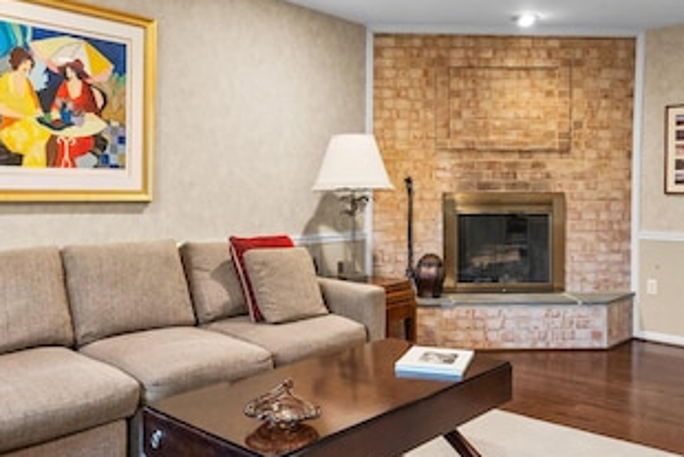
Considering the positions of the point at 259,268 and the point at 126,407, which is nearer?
the point at 126,407

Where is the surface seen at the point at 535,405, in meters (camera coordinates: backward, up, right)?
(-3.69, -0.93, 1.03)

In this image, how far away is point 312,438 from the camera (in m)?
1.87

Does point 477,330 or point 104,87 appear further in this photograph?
point 477,330

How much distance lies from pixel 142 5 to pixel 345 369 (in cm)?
228

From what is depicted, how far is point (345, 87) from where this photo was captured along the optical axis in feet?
16.1

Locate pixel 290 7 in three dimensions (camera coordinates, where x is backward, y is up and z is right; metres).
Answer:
(-4.47, 1.46, -0.34)

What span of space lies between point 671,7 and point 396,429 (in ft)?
12.4

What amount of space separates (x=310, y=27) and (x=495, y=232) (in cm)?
209

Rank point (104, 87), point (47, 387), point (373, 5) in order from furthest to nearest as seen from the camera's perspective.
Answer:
point (373, 5) > point (104, 87) > point (47, 387)

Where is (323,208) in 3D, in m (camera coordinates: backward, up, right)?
(-4.81, 0.15, -0.13)

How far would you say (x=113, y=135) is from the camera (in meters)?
3.52

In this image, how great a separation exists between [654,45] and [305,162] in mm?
2796

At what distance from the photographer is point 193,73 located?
153 inches

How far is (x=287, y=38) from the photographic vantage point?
446 centimetres

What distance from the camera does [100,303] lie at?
10.4 ft

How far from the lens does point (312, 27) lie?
463 centimetres

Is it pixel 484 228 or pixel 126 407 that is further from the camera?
pixel 484 228

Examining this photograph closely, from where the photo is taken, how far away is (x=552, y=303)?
4.92 m

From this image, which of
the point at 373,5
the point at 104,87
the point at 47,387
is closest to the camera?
the point at 47,387

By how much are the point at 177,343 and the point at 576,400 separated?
7.14 ft

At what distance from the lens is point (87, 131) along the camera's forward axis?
3404mm

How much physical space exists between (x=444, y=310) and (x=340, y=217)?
98 centimetres
